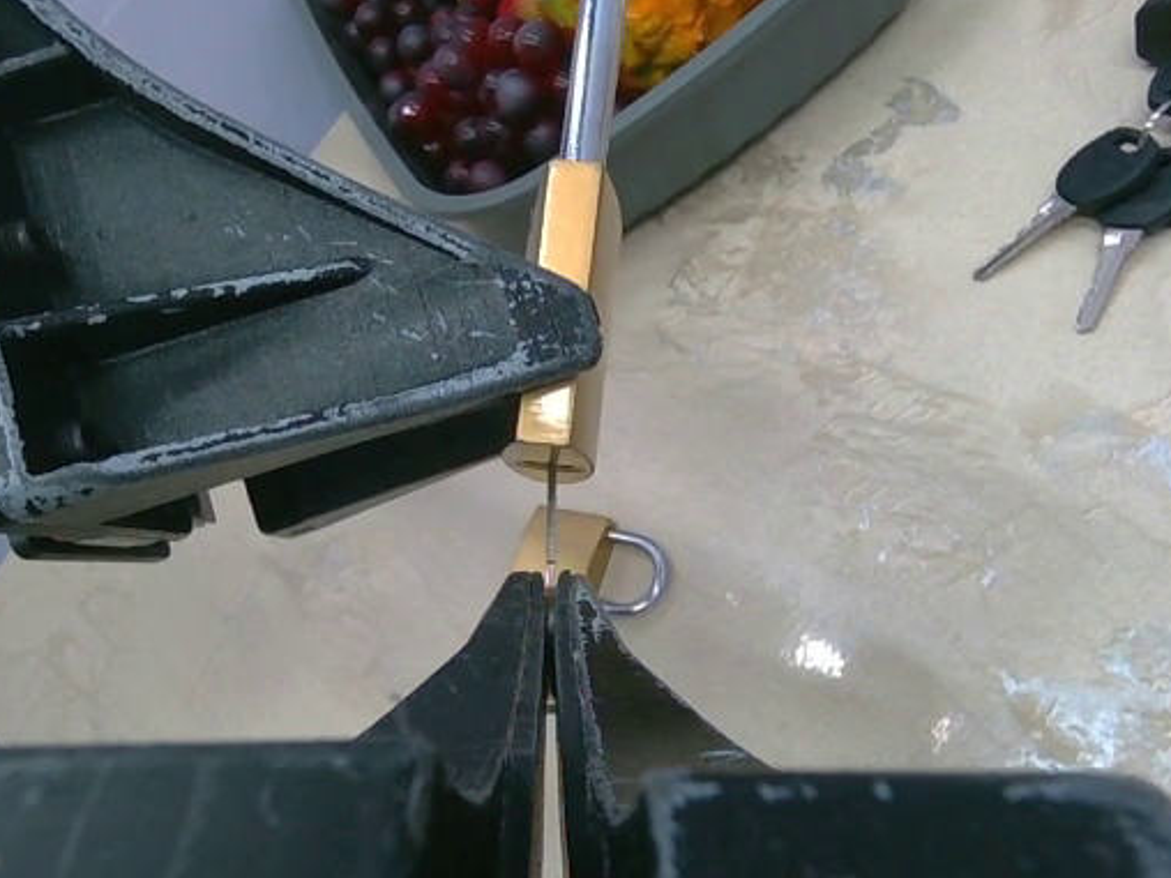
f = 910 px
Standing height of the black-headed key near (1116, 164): 17mm
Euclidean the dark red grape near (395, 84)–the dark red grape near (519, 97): 132mm
